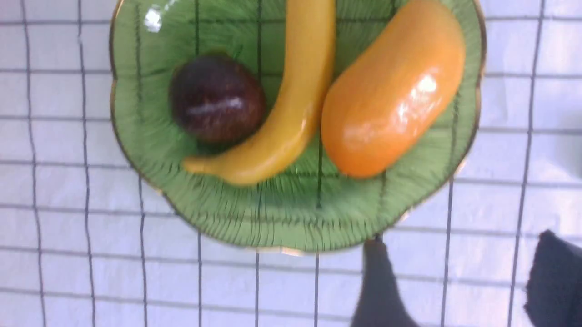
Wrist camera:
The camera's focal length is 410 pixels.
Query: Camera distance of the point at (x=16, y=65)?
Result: 13.5 in or so.
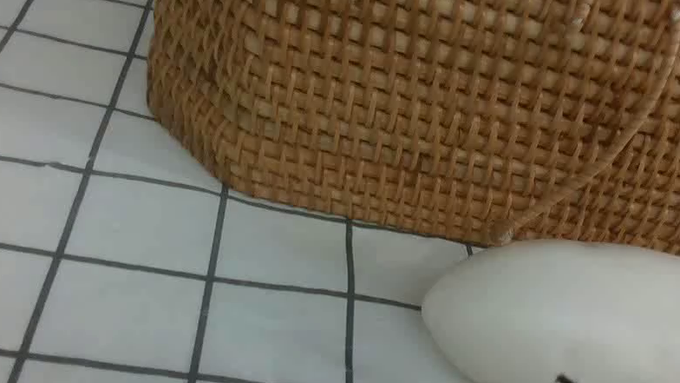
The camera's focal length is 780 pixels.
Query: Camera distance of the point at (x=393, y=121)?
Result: 10.1 in or so.
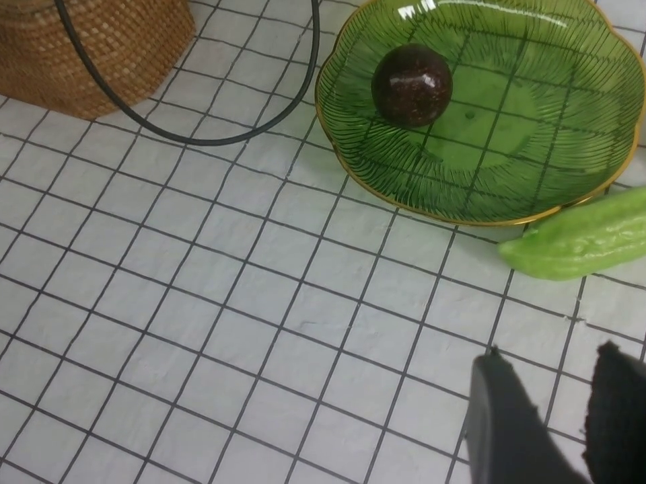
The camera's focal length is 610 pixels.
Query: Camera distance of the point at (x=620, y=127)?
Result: 18.7 in or so.
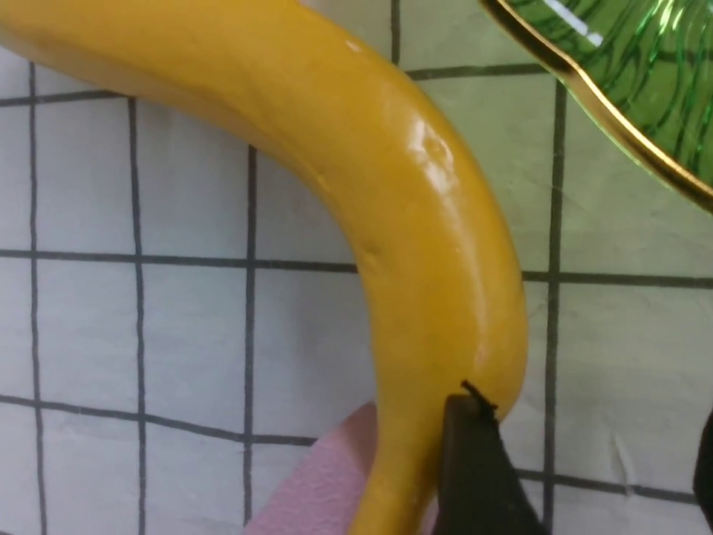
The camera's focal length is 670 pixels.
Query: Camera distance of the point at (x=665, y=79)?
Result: 5.9 in or so.
